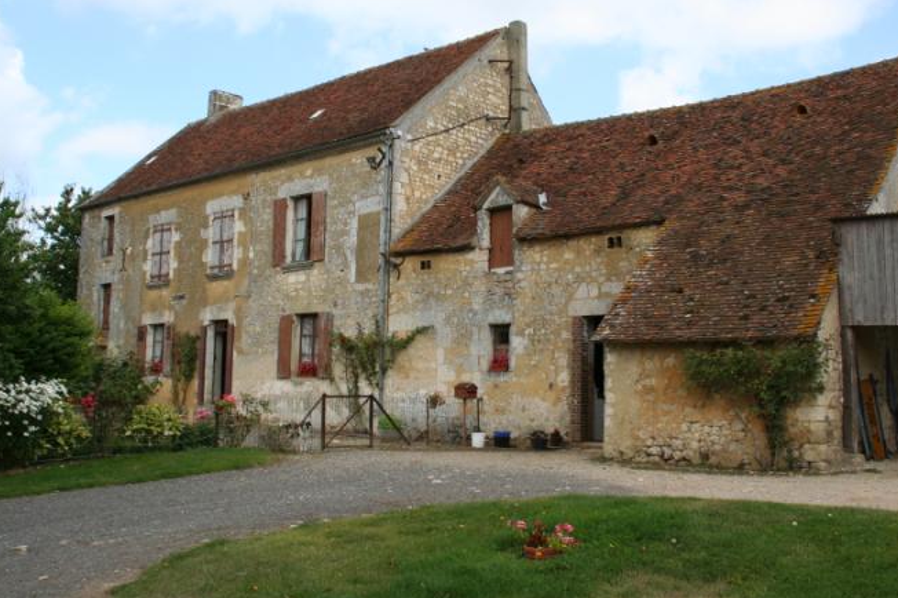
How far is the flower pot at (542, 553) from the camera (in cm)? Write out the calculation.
Edge pixels: (522, 552), (561, 552)
Real span ≈ 28.6 cm
Span in pixels = 561 − 522 = 39 px
Focal length ≈ 970 px
Distance = focal length × real span ÷ span in pixels = 970 × 28.6 ÷ 39 = 711.3 cm
